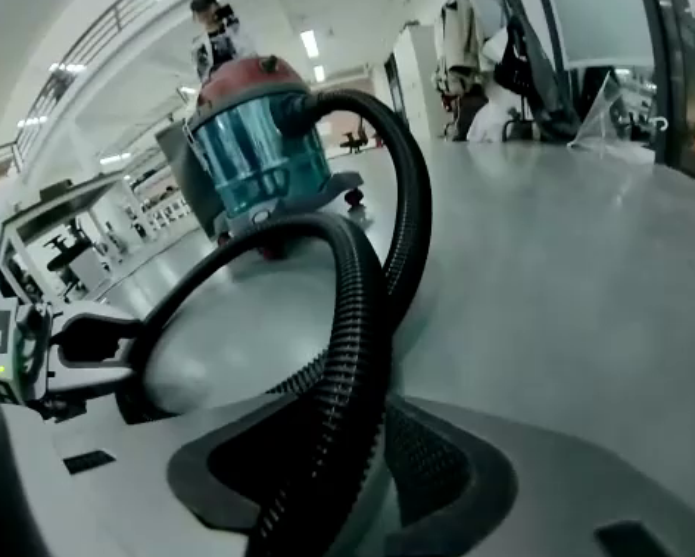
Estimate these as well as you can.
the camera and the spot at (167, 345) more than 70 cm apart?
no
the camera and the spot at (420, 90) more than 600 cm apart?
no
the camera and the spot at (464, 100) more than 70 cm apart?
yes
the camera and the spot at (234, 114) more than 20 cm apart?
yes
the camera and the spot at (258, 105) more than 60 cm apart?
no
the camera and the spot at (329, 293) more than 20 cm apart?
yes
